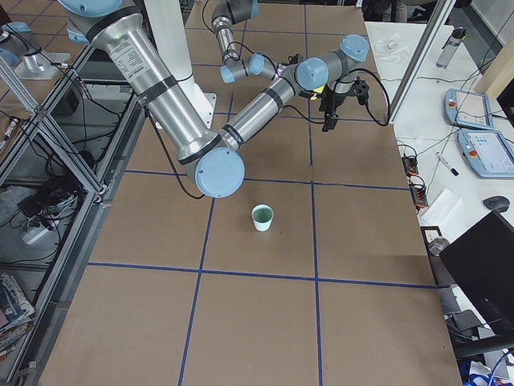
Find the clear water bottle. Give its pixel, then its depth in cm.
(459, 33), 174.0 cm
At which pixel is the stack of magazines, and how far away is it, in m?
(17, 312), 1.520 m
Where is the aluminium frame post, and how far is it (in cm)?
(441, 12), 101.6 cm
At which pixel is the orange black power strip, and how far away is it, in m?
(416, 186), 1.310 m
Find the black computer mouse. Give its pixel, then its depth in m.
(501, 203), 1.276 m
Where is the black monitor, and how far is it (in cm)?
(480, 259), 82.6 cm
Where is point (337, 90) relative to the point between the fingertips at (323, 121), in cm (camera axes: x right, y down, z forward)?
0.2, -5.0, -18.1
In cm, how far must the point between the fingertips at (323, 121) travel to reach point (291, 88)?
24.2
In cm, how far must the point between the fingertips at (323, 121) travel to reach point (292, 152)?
29.0
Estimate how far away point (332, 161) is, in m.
1.301
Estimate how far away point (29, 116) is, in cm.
149.7
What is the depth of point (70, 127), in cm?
244.0
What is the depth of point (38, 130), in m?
1.555
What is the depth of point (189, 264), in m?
1.033
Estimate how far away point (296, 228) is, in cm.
111.6
